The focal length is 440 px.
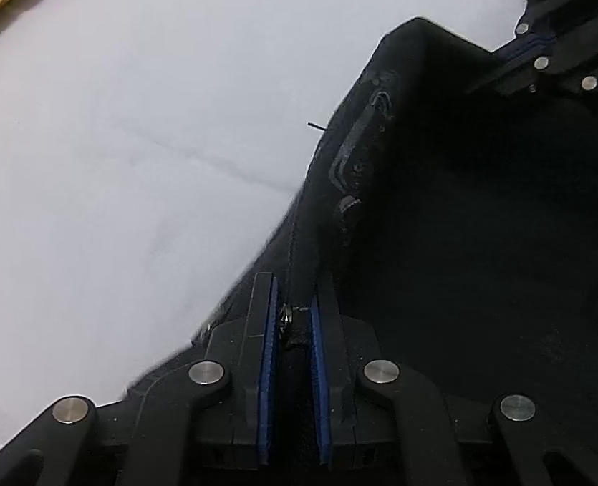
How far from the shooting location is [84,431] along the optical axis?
6.5 cm

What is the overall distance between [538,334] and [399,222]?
0.308 ft

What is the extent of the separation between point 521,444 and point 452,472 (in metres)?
0.017

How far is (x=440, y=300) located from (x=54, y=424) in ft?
0.600

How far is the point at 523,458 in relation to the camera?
0.061 metres

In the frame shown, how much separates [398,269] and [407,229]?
2.2 centimetres

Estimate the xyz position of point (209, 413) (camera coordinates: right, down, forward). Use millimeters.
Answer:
(-16, 32, 76)

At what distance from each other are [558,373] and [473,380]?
0.046 m

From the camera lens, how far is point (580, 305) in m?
0.196

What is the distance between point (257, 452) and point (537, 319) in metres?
0.180

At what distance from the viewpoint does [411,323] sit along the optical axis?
0.682 ft

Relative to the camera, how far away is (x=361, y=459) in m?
0.071

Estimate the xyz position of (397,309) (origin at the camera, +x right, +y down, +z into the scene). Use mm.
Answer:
(47, 33, 209)

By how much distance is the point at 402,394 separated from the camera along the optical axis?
78 millimetres

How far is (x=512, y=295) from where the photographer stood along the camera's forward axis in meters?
0.204

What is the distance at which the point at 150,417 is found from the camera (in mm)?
69

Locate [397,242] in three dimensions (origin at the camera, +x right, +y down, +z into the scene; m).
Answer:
(0.049, 0.000, 0.218)

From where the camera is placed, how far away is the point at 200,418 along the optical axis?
0.247 feet
